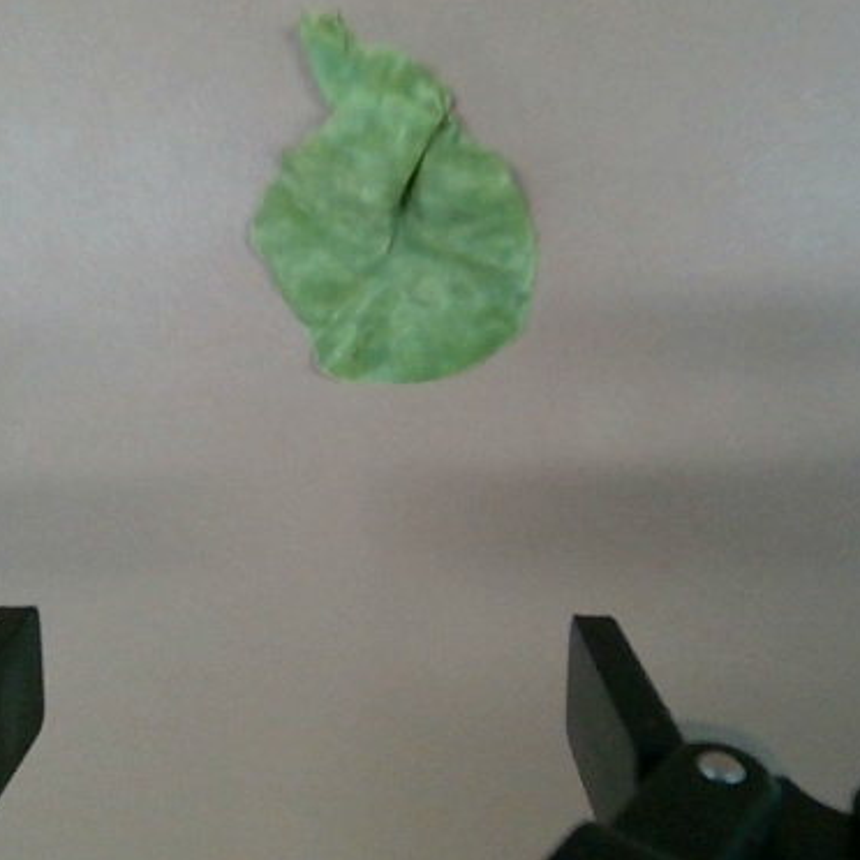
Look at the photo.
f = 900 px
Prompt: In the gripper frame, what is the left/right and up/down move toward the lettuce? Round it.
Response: Right 0.02 m; up 0.08 m.

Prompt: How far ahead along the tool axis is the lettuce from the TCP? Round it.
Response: Approx. 0.19 m.

